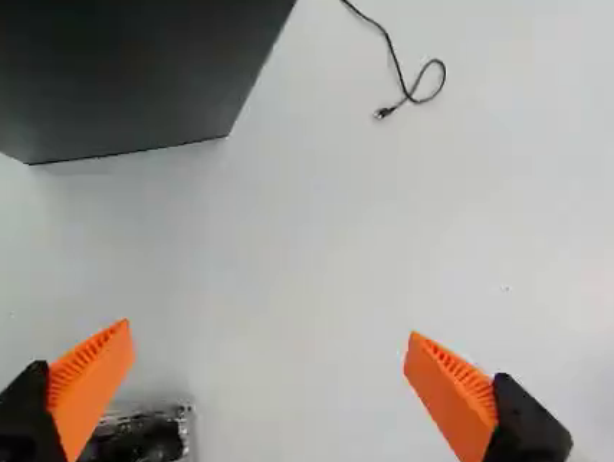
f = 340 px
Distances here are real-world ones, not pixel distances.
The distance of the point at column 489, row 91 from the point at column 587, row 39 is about 1.7 ft.
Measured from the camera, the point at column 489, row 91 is 3.9 ft away.
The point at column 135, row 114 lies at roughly 1.9 ft from the camera.
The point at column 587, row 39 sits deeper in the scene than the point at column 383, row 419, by 1.0 ft.
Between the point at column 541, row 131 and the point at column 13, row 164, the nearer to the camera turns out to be the point at column 13, row 164.
